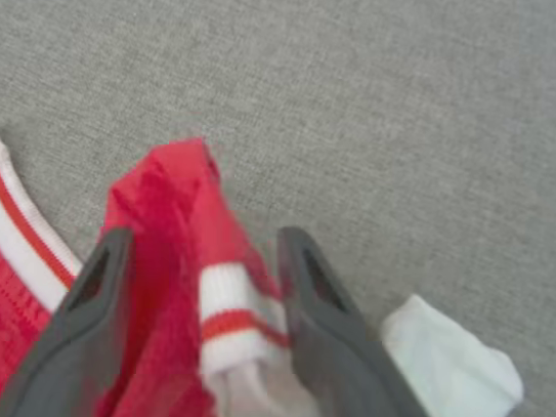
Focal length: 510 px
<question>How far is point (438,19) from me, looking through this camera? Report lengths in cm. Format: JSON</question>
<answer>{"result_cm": 19.8}</answer>
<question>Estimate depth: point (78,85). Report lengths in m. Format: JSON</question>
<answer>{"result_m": 0.161}</answer>
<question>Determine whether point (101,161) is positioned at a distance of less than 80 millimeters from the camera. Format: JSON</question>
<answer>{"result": false}</answer>
